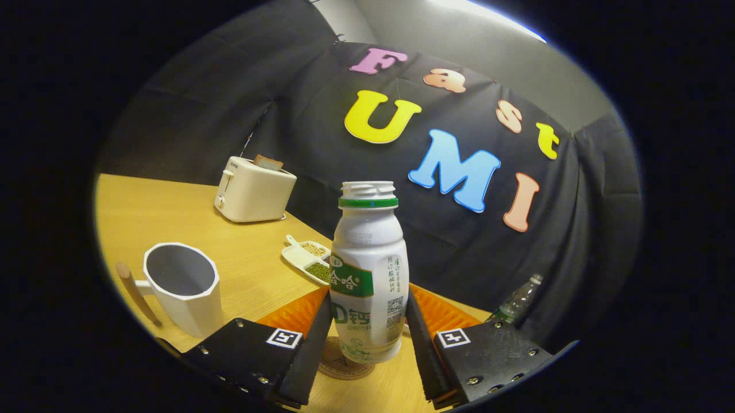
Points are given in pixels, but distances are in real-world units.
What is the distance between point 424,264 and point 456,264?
14.1 cm

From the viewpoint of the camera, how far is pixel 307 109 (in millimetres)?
920

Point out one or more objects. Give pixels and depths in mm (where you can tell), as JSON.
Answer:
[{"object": "clear plastic bottle", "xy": [517, 301]}, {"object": "white plastic juice bottle", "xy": [370, 253], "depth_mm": 102}, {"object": "white toaster", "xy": [253, 192], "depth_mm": 454}, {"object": "orange ribbed mat", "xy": [293, 315], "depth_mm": 90}, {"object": "wooden table", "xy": [253, 269], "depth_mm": 293}, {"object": "round brown coaster", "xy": [339, 365]}]

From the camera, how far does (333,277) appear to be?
110 mm

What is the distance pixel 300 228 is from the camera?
0.65 m

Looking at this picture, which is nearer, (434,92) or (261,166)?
(261,166)

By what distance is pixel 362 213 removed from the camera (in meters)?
0.11

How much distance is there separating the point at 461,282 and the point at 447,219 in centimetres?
32.9

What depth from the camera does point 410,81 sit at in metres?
0.79

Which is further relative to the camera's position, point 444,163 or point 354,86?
point 354,86

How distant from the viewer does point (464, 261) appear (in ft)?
2.33

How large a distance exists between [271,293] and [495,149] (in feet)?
3.24

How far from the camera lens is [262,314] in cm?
20.0

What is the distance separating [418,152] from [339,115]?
492mm

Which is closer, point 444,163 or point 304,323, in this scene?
point 304,323

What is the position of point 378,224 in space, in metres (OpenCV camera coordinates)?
(0.003, 0.007, 0.106)

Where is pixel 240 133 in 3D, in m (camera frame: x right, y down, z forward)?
(-0.855, -0.597, 0.883)

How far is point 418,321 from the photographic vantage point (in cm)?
9.0
